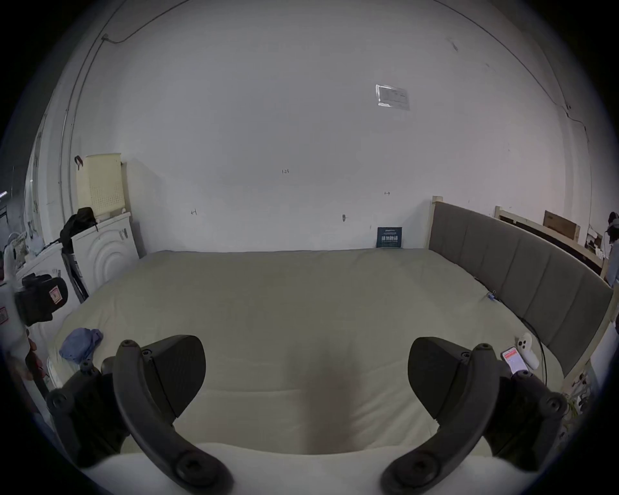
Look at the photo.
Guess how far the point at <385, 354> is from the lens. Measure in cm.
About 38.7 centimetres.

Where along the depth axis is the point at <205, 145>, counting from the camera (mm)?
Estimated at 901 millimetres.

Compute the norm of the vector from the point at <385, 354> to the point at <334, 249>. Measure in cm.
~80.7 centimetres

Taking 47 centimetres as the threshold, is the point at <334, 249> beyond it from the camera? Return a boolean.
true

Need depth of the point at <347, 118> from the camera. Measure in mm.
Close to 869 millimetres.

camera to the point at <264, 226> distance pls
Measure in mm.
The camera is 1093 millimetres from the point at <264, 226>.

